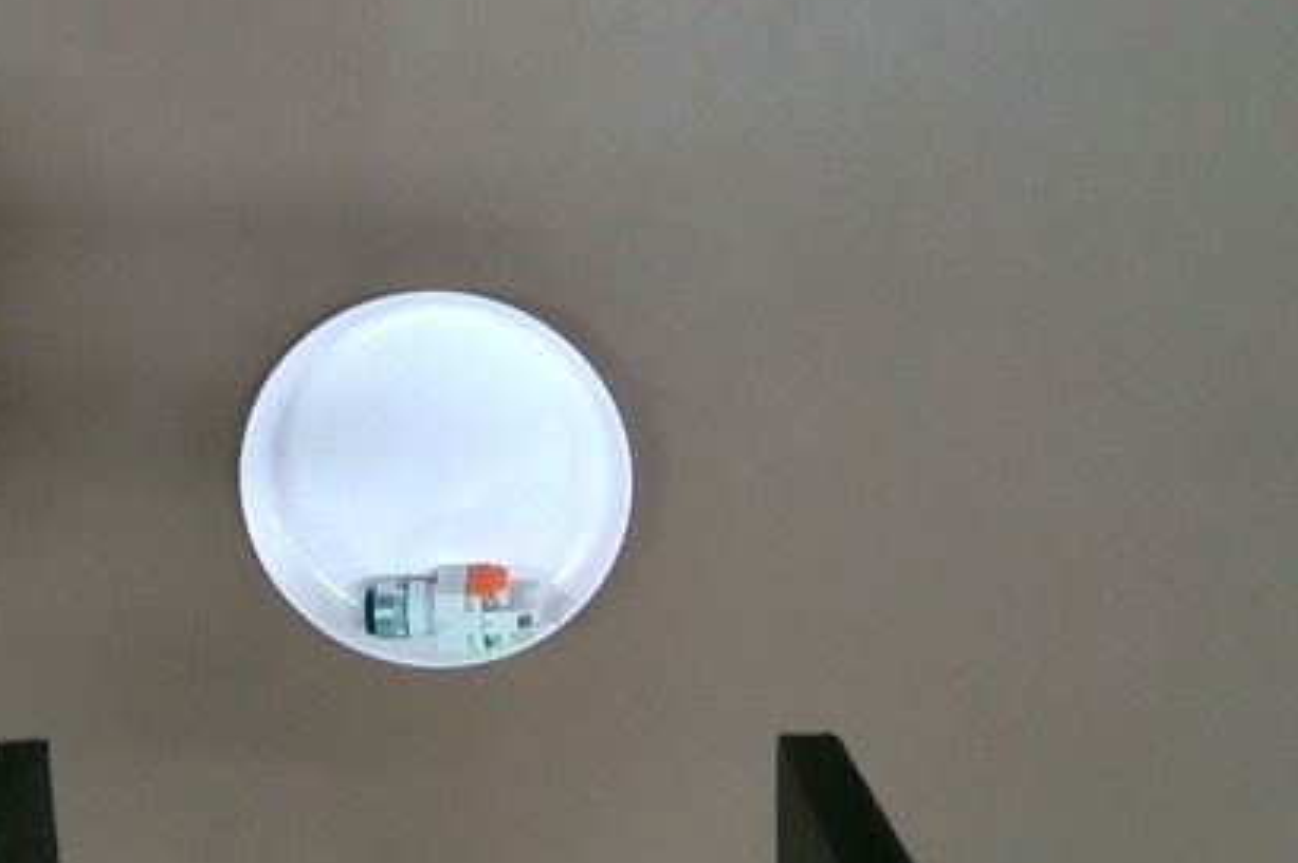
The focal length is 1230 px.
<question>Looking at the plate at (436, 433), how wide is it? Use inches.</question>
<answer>7.2 in</answer>
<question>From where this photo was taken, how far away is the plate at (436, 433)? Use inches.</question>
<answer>23.0 in</answer>
